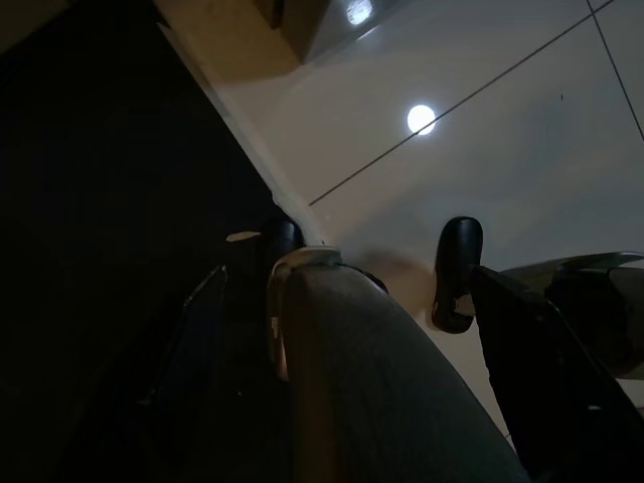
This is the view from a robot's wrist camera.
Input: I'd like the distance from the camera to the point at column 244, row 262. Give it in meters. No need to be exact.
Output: 0.62 meters, roughly.
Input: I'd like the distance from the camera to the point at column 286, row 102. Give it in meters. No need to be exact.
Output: 0.60 meters, roughly.
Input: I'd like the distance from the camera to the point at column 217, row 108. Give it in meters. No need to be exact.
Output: 0.59 meters, roughly.
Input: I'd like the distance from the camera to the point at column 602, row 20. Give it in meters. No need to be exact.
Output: 0.64 meters, roughly.
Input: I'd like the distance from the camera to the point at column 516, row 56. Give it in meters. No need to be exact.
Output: 0.63 meters, roughly.
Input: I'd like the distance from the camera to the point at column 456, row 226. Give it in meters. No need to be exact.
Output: 0.65 meters, roughly.
